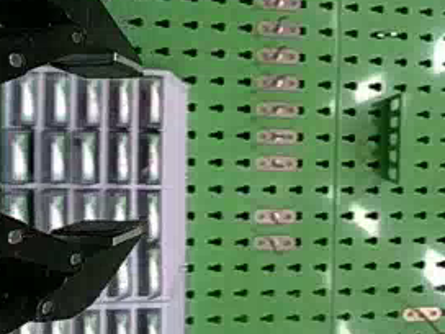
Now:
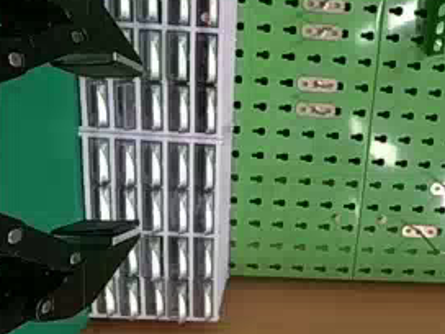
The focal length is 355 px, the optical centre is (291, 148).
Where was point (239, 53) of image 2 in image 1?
[191, 189]
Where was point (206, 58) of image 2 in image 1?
[148, 216]
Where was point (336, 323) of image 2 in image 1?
out of view
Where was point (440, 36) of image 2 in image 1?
[394, 164]
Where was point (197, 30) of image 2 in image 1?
[138, 187]
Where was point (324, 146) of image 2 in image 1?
[286, 280]
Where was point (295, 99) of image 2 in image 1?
[252, 232]
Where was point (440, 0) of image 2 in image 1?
[391, 129]
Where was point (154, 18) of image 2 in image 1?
[91, 180]
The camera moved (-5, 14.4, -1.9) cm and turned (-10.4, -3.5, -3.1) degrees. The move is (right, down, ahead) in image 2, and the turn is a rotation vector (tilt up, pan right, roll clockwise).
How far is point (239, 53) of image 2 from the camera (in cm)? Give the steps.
Same point in image 1: (191, 189)
Lens distortion: small
Corrected for the turn = (191, 189) rotated by (10.4, 3.5, 3.1) degrees = (214, 119)
Shift in y = 119 - 53 = 66 px
Pixels from centre = 119 - 148 = -29 px
Depth = (focal length * move down - pixels from centre * move ahead) / shift = (355 * 14.4 - (-29) * (-1.9)) / 66 = (5112 - 55.1) / 66 = 5056.9 / 66 = 76.6 cm
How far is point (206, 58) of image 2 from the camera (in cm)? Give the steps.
Same point in image 1: (148, 216)
Lens distortion: small
Corrected for the turn = (148, 216) rotated by (10.4, 3.5, 3.1) degrees = (173, 143)
Shift in y = 143 - 58 = 85 px
Pixels from centre = 143 - 148 = -5 px
Depth = (focal length * move down - pixels from centre * move ahead) / shift = (355 * 14.4 - (-5) * (-1.9)) / 85 = (5112 - 9.5) / 85 = 5102.5 / 85 = 60.0 cm
